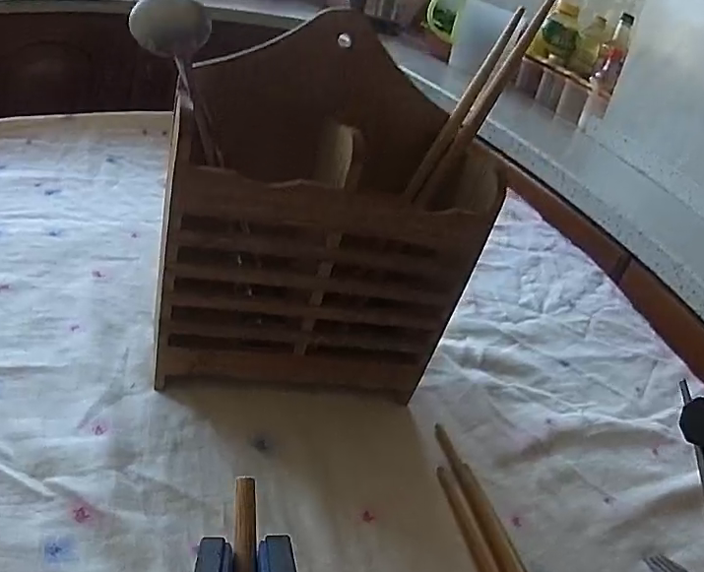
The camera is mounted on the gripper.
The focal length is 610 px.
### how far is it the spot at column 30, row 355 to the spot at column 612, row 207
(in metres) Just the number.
0.620

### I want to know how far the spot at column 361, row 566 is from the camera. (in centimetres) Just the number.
23.5

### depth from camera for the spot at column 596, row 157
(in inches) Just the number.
35.4

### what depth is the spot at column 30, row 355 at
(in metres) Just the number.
0.274

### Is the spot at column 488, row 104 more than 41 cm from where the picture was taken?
Nope.

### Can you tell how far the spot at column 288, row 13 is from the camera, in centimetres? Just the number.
131.3

